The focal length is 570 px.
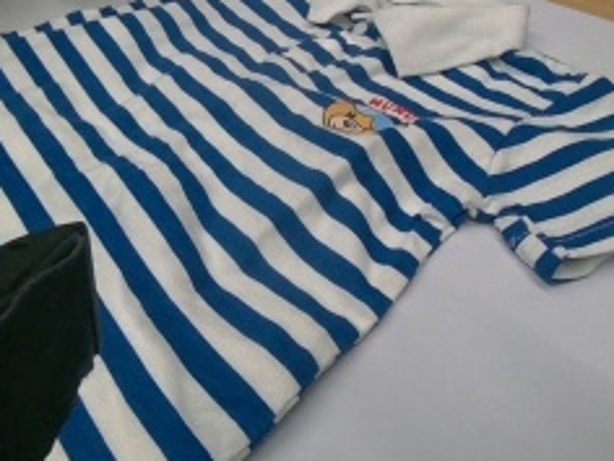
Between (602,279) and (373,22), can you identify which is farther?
(373,22)

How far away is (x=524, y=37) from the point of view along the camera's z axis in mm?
299

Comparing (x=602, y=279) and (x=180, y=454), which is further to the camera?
(x=602, y=279)

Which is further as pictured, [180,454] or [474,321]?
[474,321]

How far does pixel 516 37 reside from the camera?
0.294 metres

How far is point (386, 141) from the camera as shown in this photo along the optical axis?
233 mm

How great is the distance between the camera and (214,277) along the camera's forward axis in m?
0.189

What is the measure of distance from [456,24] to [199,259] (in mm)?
192

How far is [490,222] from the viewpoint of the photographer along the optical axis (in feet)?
0.669

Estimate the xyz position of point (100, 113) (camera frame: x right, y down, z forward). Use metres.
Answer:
(-0.097, -0.055, 0.265)

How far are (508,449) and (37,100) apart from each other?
0.250m

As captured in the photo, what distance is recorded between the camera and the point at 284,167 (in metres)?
0.227

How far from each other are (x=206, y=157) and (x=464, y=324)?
12.5 centimetres

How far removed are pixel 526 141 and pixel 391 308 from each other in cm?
10.7

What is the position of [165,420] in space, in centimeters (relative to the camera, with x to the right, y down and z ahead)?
(-3.7, 5.0, 15.3)

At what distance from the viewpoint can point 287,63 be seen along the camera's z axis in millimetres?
290

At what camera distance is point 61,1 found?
36.1cm

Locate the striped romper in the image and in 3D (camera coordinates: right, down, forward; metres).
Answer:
(165,136), at (-0.062, -0.041, 0.249)

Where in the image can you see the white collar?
(425, 19)
